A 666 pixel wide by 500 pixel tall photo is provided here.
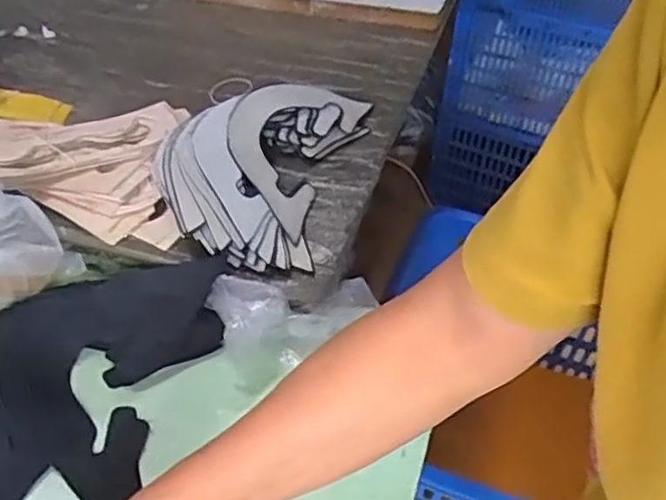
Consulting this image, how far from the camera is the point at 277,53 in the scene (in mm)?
892

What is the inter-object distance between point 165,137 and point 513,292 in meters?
0.484

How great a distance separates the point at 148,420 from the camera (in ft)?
1.760

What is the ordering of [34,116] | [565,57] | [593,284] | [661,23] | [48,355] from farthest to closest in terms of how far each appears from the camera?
[565,57]
[34,116]
[48,355]
[593,284]
[661,23]

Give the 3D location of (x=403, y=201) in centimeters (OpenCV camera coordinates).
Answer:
(17.1, -11.7, 162.1)

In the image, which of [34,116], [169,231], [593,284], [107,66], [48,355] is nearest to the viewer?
[593,284]

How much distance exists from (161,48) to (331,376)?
684 millimetres

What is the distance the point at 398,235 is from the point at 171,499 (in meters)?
1.301

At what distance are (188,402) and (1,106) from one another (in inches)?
17.60

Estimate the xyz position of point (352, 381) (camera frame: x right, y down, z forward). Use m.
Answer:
(0.011, 0.075, 0.381)

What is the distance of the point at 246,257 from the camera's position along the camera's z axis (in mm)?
586

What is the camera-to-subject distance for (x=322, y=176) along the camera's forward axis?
701 millimetres

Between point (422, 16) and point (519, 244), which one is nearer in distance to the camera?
point (519, 244)

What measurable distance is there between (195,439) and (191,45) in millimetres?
601

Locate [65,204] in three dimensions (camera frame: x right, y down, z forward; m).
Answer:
(-0.256, -0.044, 0.620)

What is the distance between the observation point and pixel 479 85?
155.1 cm

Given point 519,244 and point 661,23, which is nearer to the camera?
point 661,23

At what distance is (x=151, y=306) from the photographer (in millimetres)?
581

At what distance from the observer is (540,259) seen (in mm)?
302

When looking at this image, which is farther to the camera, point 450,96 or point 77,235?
point 450,96

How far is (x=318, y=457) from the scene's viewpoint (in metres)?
0.383

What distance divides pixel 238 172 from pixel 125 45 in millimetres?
383

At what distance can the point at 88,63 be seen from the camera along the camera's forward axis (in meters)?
0.870
